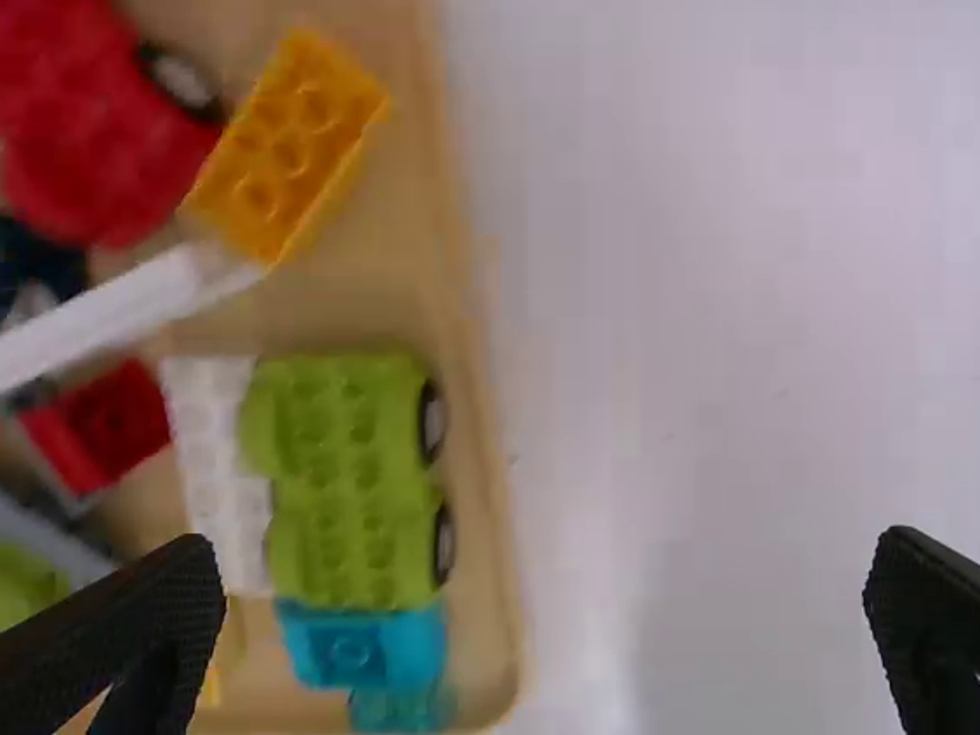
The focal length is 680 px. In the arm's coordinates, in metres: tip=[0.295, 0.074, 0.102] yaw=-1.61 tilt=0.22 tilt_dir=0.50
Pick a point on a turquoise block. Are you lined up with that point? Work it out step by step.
Turquoise block: at (369, 650)
Spot straight below the gripper: (591, 321)
Offset right in the image ≈ -0.076 m
Offset up in the image ≈ -0.117 m
Image right, in the arm's axes = (cos(yaw), sin(yaw)) = (cos(-1.61), sin(-1.61)) = (-0.039, -0.999)
Image up, in the arm's axes = (-sin(yaw), cos(yaw)) = (0.999, -0.039)
Move = offset right × image right + offset up × image up = -0.076 × (-0.039, -0.999) + (-0.117) × (0.999, -0.039) = (-0.114, 0.080) m
Goal = tip + move = (0.295, 0.074) + (-0.114, 0.080) = (0.181, 0.154) m
Length of the move = √((-0.114)² + 0.080²) = 0.139 m
Lined up (within 0.02 m)? 0.139 ≥ 0.02, so no
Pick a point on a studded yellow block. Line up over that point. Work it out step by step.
Studded yellow block: at (289, 145)
Spot straight below the gripper: (591, 321)
Offset right in the image ≈ -0.081 m
Offset up in the image ≈ 0.058 m
Image right, in the arm's axes = (cos(yaw), sin(yaw)) = (cos(-1.61), sin(-1.61)) = (-0.039, -0.999)
Image up, in the arm's axes = (-sin(yaw), cos(yaw)) = (0.999, -0.039)
Move = offset right × image right + offset up × image up = -0.081 × (-0.039, -0.999) + 0.058 × (0.999, -0.039) = (0.061, 0.079) m
Goal = tip + move = (0.295, 0.074) + (0.061, 0.079) = (0.356, 0.153) m
Length of the move = √(0.061² + 0.079²) = 0.100 m
Lined up already (within 0.02 m)? 0.100 ≥ 0.02, so no
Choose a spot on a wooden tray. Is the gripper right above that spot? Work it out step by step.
Wooden tray: at (489, 562)
Spot straight below the gripper: (591, 321)
Offset right in the image ≈ -0.037 m
Offset up in the image ≈ -0.094 m
Image right, in the arm's axes = (cos(yaw), sin(yaw)) = (cos(-1.61), sin(-1.61)) = (-0.039, -0.999)
Image up, in the arm's axes = (-sin(yaw), cos(yaw)) = (0.999, -0.039)
Move = offset right × image right + offset up × image up = -0.037 × (-0.039, -0.999) + (-0.094) × (0.999, -0.039) = (-0.092, 0.041) m
Goal = tip + move = (0.295, 0.074) + (-0.092, 0.041) = (0.203, 0.115) m
Length of the move = √((-0.092)² + 0.041²) = 0.101 m
Lined up (within 0.02 m)? 0.101 ≥ 0.02, so no
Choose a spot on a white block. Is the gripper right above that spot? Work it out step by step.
White block: at (225, 464)
Spot straight below the gripper: (591, 321)
Offset right in the image ≈ -0.126 m
Offset up in the image ≈ -0.050 m
Image right, in the arm's axes = (cos(yaw), sin(yaw)) = (cos(-1.61), sin(-1.61)) = (-0.039, -0.999)
Image up, in the arm's axes = (-sin(yaw), cos(yaw)) = (0.999, -0.039)
Move = offset right × image right + offset up × image up = -0.126 × (-0.039, -0.999) + (-0.050) × (0.999, -0.039) = (-0.045, 0.128) m
Goal = tip + move = (0.295, 0.074) + (-0.045, 0.128) = (0.250, 0.202) m
Length of the move = √((-0.045)² + 0.128²) = 0.136 m
Lined up (within 0.02 m)? 0.136 ≥ 0.02, so no
